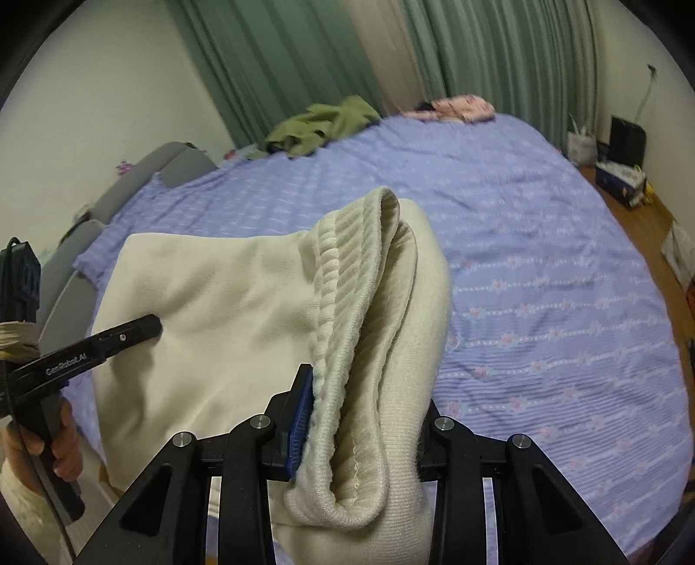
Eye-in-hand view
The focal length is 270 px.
I'd like the distance from the camera to the ribbed waistband at x=356, y=304.
a. 290 millimetres
b. 103 millimetres
c. 173 millimetres
b
Given the cloth at x=209, y=313 and the surface at x=201, y=194, return the one farther from the camera.
a. the surface at x=201, y=194
b. the cloth at x=209, y=313
a
Is the surface at x=229, y=347 less than 200 millimetres away from where the picture was taken?
a. Yes
b. No
a
Tell me the distance from the viewpoint to the surface at x=233, y=98.
a. 575 millimetres
b. 2904 millimetres
c. 986 millimetres
d. 1692 millimetres
d
From this vantage point, how far off is the surface at x=196, y=457?
a. 625 millimetres
b. 134 millimetres
c. 289 millimetres
d. 62 millimetres
d
Which one's nearer, the surface at x=382, y=72 or the surface at x=384, y=115?
a. the surface at x=382, y=72
b. the surface at x=384, y=115
a
Work out how far the surface at x=473, y=309 is from the camera's viewpoint.
a. 390 millimetres
b. 232 millimetres
a
